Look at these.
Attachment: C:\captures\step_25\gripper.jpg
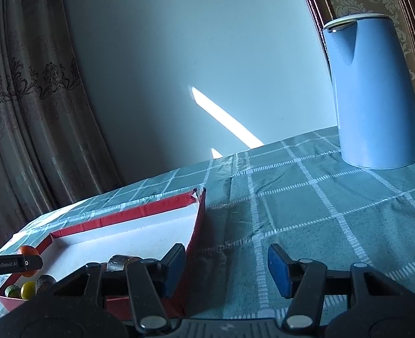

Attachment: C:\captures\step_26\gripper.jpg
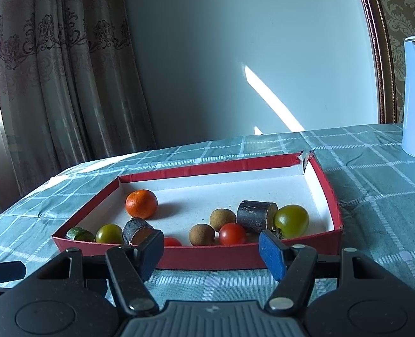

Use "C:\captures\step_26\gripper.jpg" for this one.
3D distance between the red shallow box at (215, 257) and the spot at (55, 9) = 1217 mm
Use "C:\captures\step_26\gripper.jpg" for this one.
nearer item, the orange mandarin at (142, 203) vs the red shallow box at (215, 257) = the red shallow box
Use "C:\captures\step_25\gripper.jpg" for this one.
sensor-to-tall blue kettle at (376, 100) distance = 277 mm
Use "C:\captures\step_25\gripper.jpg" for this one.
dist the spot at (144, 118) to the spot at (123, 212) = 943 mm
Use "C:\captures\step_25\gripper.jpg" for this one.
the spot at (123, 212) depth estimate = 377 mm
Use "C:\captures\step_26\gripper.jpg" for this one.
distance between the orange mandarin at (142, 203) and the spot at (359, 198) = 279 mm
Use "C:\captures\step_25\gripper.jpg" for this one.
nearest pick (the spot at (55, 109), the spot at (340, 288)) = the spot at (340, 288)
